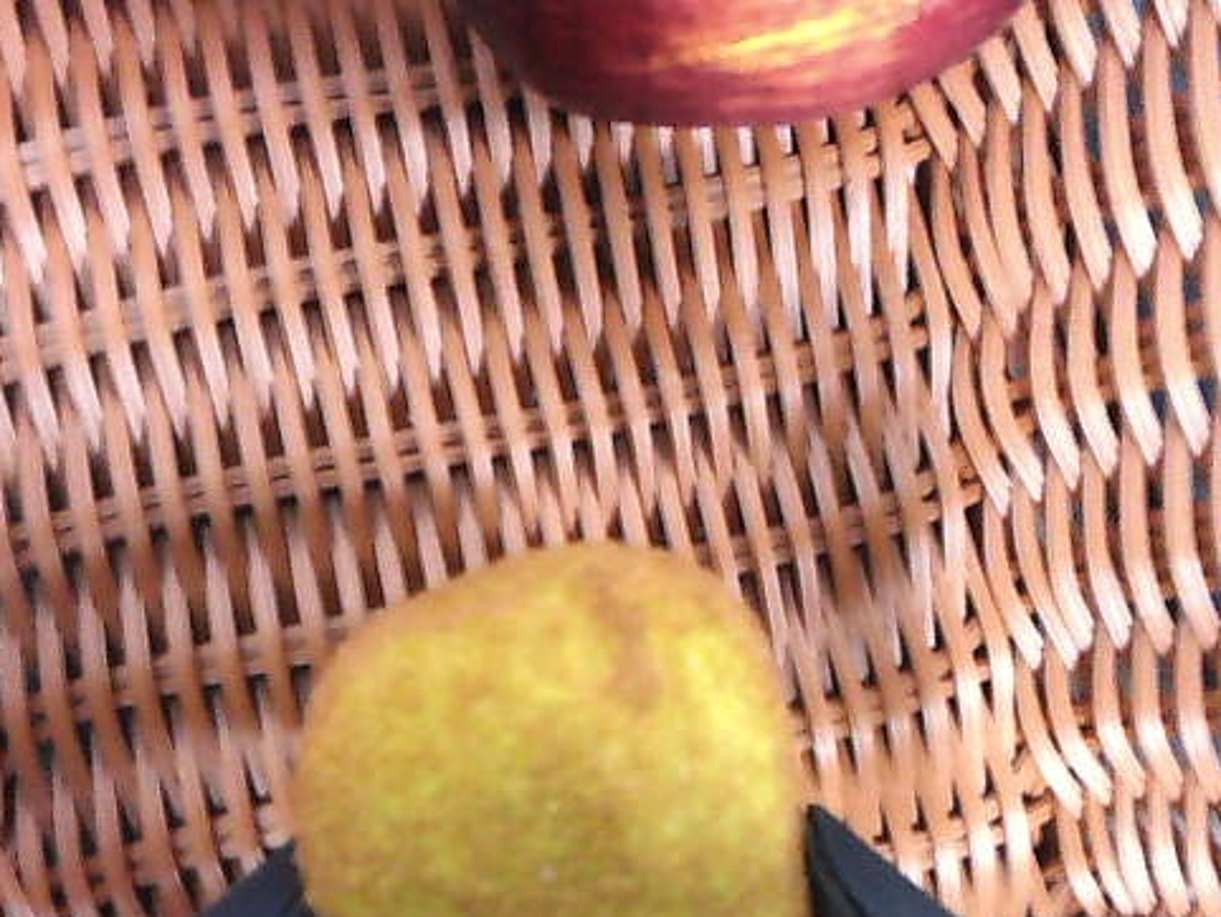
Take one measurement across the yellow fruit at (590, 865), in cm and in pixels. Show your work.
True size ~ 4.4 cm
Opposite edges: (307, 884), (800, 851)
Apparent size = sqrt((800 - 307)**2 + (884 - 851)**2) = 494 px
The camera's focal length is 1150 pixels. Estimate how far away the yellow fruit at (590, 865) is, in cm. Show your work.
Distance = focal length * true size / apparent size = 1150 * 4.4 / 494 = 10.2 cm
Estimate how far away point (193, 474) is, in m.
0.144
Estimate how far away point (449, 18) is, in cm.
14.2
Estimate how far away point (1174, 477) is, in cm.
12.7
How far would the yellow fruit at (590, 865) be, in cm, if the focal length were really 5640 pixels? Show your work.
Distance = focal length * true size / apparent size = 5640 * 4.4 / 494 = 50.2 cm
